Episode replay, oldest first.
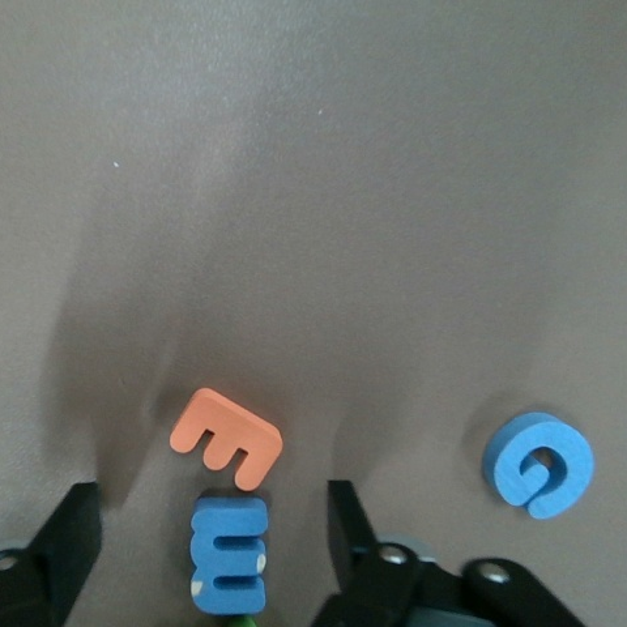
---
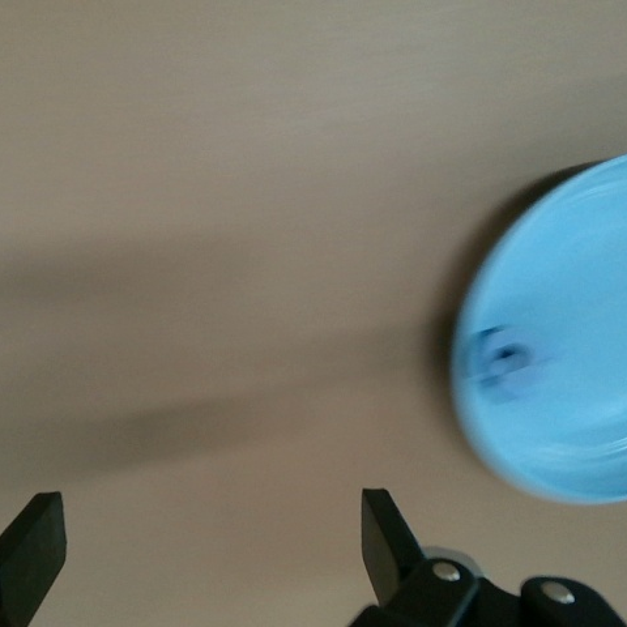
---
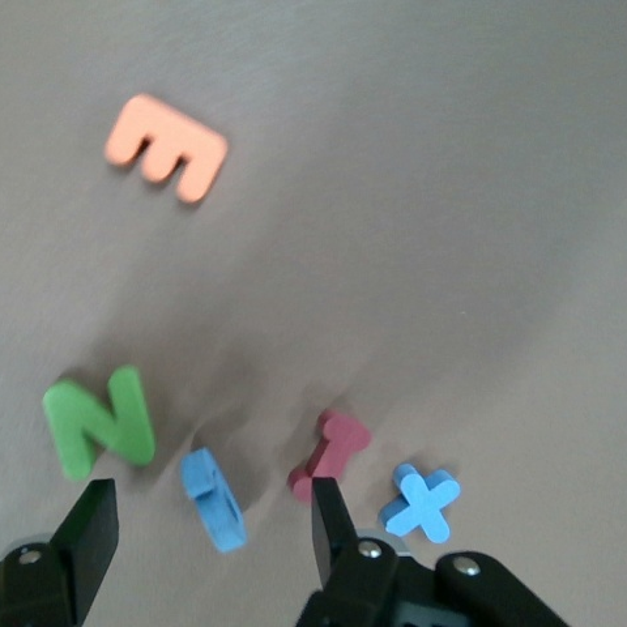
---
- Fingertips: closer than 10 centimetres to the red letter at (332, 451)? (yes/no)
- Yes.
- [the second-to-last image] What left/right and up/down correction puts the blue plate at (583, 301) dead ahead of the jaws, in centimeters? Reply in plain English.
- Move 19.5 centimetres right and 5.5 centimetres up to align with the blue plate at (583, 301).
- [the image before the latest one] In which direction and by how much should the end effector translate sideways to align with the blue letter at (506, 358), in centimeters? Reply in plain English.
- Estimate: 15.1 centimetres right.
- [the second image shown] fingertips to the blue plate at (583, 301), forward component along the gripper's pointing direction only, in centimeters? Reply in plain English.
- About 11.3 centimetres along the axis.
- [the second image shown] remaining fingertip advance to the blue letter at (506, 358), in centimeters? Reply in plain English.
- Roughly 10.8 centimetres ahead of the tips.
